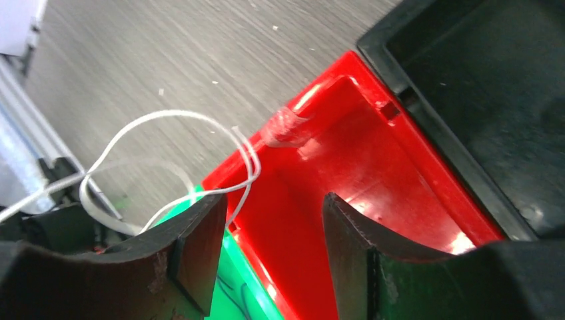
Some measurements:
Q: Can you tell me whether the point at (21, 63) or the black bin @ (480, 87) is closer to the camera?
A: the black bin @ (480, 87)
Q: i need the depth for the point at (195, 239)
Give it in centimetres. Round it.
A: 9 cm
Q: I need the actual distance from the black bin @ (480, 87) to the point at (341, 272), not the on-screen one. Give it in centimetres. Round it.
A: 15 cm
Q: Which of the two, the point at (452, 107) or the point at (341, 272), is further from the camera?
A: the point at (452, 107)
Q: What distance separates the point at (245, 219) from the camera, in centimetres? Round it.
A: 18 cm
